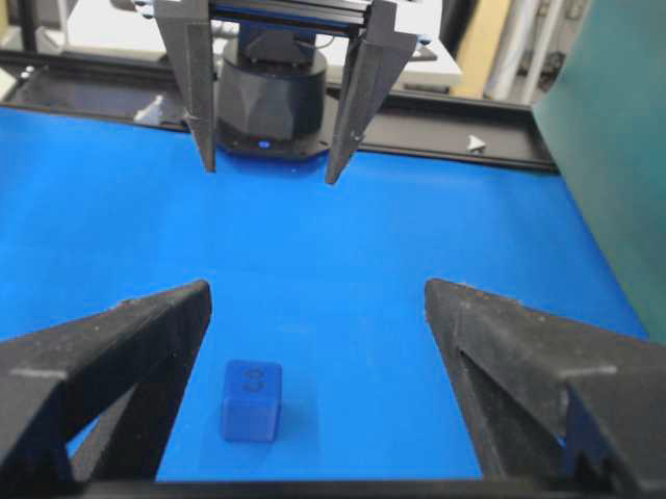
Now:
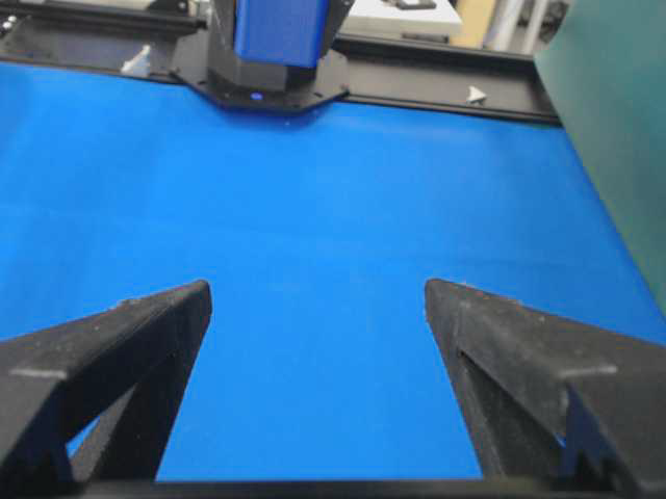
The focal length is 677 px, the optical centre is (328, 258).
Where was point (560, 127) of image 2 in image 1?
[558, 175]
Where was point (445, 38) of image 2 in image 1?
[446, 89]
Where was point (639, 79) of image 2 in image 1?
[633, 130]
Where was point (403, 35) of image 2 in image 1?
[404, 86]
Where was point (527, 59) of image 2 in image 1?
[526, 110]
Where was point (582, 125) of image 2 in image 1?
[579, 173]
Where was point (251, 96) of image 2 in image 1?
[259, 144]
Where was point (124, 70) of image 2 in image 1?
[137, 118]
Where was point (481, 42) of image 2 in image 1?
[481, 91]
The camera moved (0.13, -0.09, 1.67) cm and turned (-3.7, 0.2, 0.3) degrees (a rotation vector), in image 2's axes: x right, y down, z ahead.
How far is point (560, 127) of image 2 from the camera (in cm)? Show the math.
Match in image 1: (558, 175)
Lens distortion: small
With the camera's turn undone = (558, 175) rotated by (3.7, -0.2, -0.3) degrees = (557, 129)
Disparity in x = 557 - 560 = -3 px, too small to triangulate
Depth by eye ≈ 77.7 cm
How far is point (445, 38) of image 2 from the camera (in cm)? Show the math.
Match in image 1: (446, 89)
Lens distortion: small
With the camera's turn undone = (446, 89) rotated by (3.7, -0.2, -0.3) degrees = (445, 41)
Disparity in y = 41 - 38 = 3 px, too small to triangulate
Depth by eye ≈ 107.7 cm
